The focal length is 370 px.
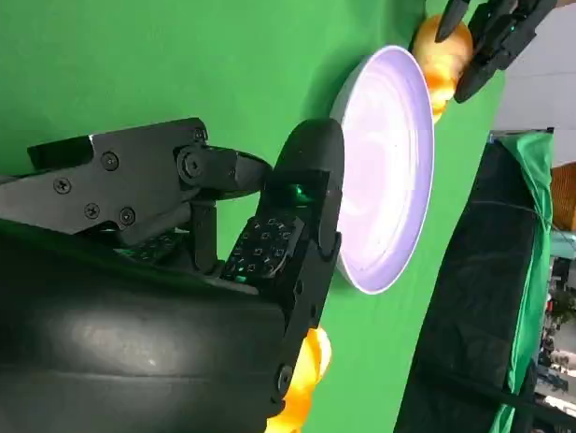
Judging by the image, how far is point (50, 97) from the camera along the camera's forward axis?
137 mm

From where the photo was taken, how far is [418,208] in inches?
15.04

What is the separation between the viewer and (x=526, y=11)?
311 millimetres

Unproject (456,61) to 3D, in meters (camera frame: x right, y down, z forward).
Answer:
(0.156, -0.144, 0.342)

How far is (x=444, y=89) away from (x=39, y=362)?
1.256 feet

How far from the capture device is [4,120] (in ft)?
0.417

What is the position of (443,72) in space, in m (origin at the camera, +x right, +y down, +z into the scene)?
(0.146, -0.135, 0.344)

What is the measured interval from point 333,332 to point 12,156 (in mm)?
272

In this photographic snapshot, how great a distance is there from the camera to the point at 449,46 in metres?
0.336

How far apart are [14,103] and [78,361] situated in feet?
0.410

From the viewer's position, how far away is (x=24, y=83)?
131 millimetres

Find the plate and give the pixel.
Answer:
[386, 174]

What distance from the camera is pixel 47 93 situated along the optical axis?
13.6cm

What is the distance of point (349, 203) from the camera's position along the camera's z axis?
1.016ft
